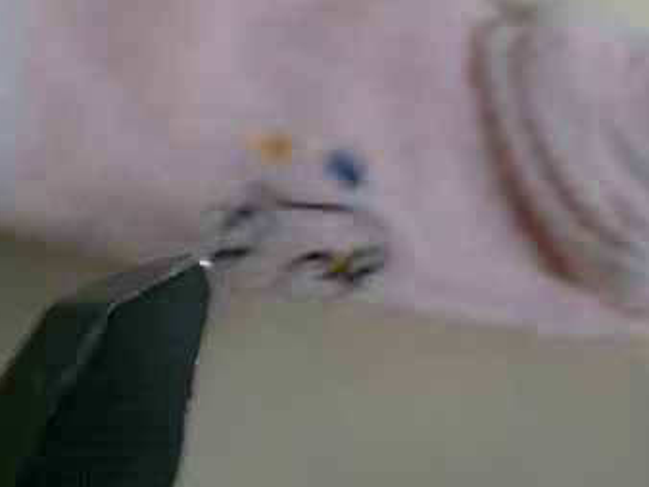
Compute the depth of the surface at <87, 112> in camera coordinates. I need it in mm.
Looks like 140 mm.

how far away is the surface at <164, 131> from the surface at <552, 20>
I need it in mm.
It comes to 176 mm.

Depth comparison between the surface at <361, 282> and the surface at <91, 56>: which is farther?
I think the surface at <361, 282>.

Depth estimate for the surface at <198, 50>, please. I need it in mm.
Maybe 166 mm.

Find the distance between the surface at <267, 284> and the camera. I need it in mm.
152 mm from the camera.

